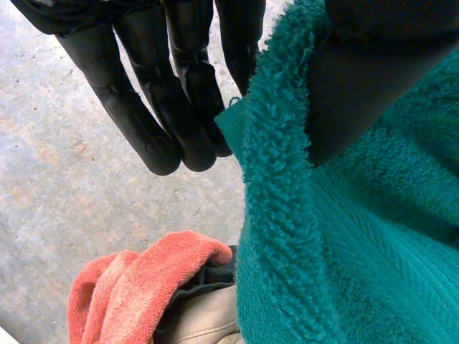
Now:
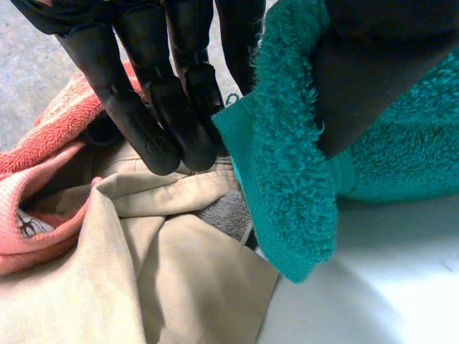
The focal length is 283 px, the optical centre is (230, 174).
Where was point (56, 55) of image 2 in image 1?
[76, 198]
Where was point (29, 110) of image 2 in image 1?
[53, 253]
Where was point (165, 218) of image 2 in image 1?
out of view
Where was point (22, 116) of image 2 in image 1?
[47, 259]
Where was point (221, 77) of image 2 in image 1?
[225, 186]
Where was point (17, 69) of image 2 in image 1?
[41, 218]
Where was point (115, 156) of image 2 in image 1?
[177, 335]
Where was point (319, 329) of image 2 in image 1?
out of view
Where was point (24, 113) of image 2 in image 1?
[48, 256]
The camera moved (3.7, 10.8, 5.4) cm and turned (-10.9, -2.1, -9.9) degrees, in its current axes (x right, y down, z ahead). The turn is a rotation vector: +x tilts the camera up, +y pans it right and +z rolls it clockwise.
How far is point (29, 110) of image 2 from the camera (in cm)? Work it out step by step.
Match in image 1: (53, 253)
Lens distortion: small
Corrected for the turn = (53, 253) rotated by (10.9, 2.1, 9.9) degrees = (65, 168)
Parallax in y = 168 - 110 = 58 px
Pixels from centre = 168 - 174 = -6 px
Depth = (focal length × move down - pixels from centre × move ahead) / parallax = (283 × 10.8 - (-6) × 5.4) / 58 = (3056.4 - (-32.4)) / 58 = 3088.8 / 58 = 53.3 cm
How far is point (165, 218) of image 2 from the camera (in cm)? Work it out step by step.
Match in image 1: out of view, so can't triangulate
Depth ≈ 22.5 cm
